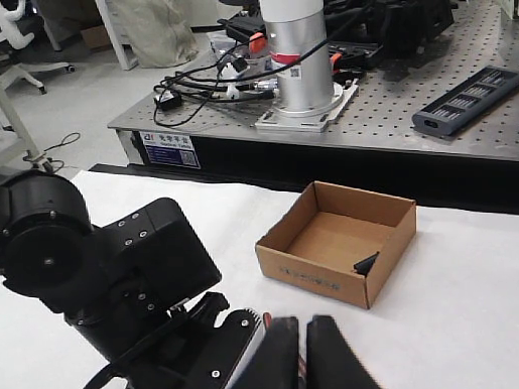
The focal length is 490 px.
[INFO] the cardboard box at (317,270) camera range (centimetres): 54.9
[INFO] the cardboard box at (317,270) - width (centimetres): 15.9
